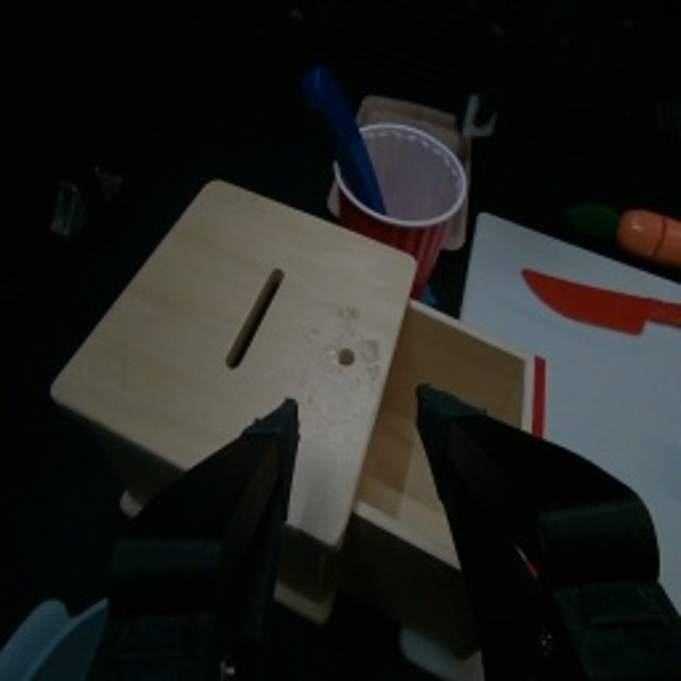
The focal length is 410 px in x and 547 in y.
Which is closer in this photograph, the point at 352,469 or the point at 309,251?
the point at 352,469

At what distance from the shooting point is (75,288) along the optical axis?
1.091ft

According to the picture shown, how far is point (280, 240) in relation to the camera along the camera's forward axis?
234mm

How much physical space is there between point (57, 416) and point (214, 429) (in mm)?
173

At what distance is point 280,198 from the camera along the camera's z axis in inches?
16.05

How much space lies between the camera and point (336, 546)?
157 mm

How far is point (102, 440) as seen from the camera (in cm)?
19.6

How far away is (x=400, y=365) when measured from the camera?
26.0 cm

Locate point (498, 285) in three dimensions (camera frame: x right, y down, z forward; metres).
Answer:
(0.142, -0.042, 0.369)

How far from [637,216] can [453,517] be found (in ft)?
1.277

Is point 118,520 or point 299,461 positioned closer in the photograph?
point 299,461

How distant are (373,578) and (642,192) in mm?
472

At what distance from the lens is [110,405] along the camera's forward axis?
177 millimetres

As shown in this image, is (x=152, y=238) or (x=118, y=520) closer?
(x=118, y=520)

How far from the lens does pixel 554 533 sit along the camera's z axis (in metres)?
0.071

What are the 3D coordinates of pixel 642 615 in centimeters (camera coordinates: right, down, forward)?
(4.9, 3.3, 6.7)

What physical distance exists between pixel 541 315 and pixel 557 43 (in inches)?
11.34

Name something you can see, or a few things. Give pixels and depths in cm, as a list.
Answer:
- wooden box [254,333]: 21.4 cm
